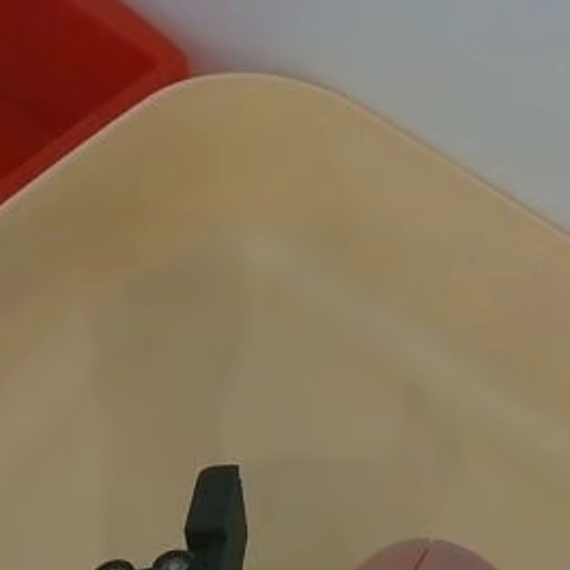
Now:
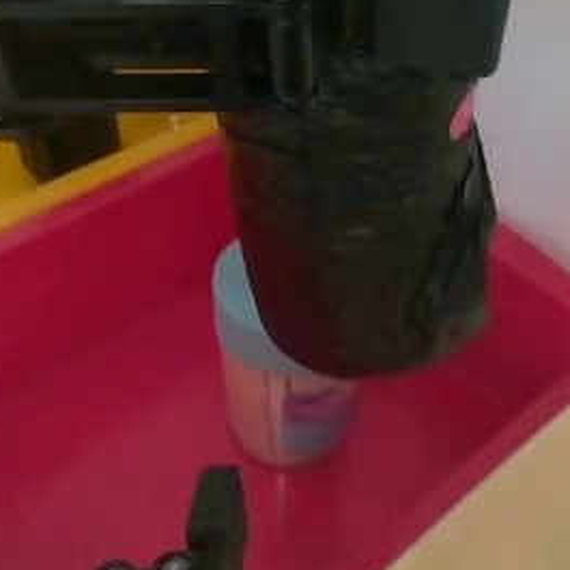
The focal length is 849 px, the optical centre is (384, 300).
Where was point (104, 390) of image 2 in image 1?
out of view
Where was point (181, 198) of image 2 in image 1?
out of view
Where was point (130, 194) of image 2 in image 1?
out of view
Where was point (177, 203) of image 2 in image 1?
out of view
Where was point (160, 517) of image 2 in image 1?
out of view
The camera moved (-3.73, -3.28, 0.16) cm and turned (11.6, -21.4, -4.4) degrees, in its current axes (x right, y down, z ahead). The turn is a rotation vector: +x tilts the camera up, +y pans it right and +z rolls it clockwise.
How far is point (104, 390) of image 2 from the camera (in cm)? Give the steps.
In image 1: out of view, so can't triangulate
Estimated depth ≈ 32.0 cm
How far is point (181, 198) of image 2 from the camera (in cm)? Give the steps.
In image 1: out of view, so can't triangulate
Estimated depth ≈ 32.6 cm
